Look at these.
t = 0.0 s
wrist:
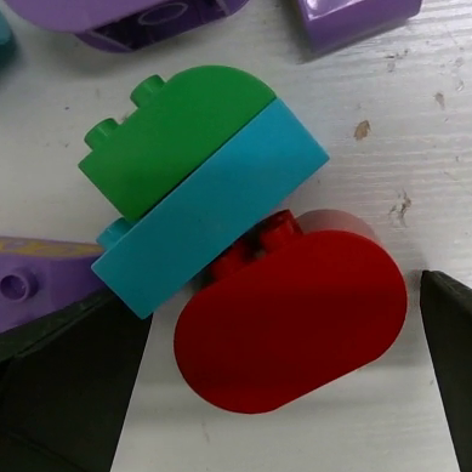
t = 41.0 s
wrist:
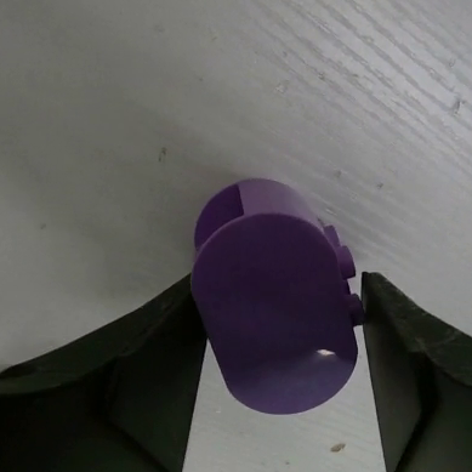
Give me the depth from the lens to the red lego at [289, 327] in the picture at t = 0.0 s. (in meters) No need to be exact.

approximately 0.12 meters

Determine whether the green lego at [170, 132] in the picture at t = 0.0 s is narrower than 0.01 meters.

no

